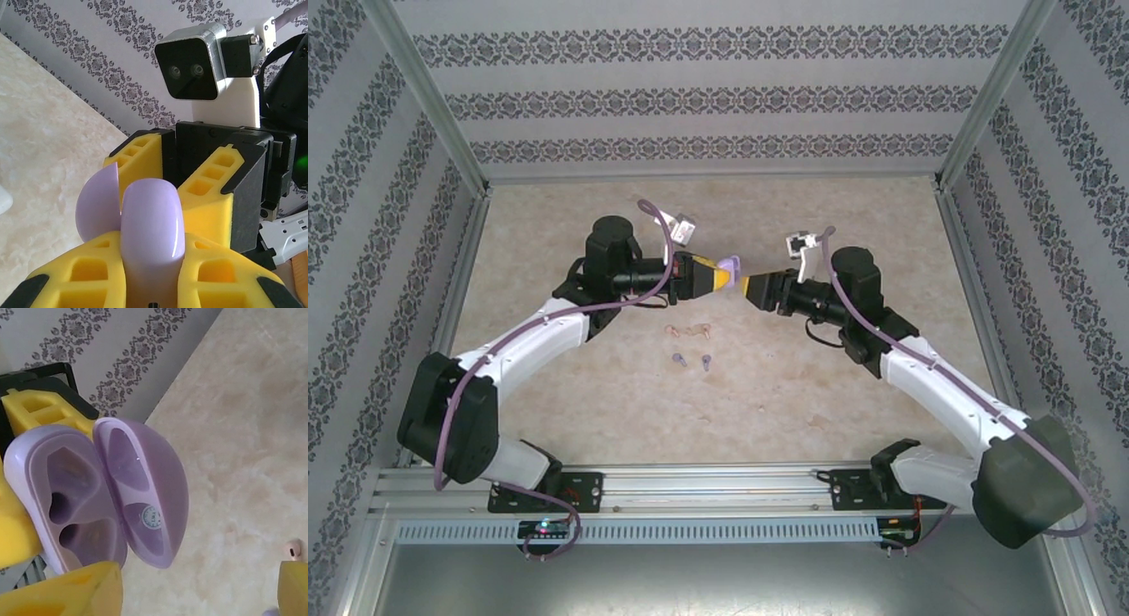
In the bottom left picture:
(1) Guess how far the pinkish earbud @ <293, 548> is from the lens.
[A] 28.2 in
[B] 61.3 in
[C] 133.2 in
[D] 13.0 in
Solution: [D] 13.0 in
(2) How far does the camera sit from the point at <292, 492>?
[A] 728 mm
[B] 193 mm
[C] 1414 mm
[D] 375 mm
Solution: [D] 375 mm
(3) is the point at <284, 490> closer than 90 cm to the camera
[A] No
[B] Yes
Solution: [B] Yes
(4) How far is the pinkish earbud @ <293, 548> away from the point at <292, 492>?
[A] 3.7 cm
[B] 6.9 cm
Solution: [B] 6.9 cm
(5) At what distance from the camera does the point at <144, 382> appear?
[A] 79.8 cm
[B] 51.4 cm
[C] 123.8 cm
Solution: [A] 79.8 cm
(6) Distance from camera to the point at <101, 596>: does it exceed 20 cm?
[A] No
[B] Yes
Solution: [A] No
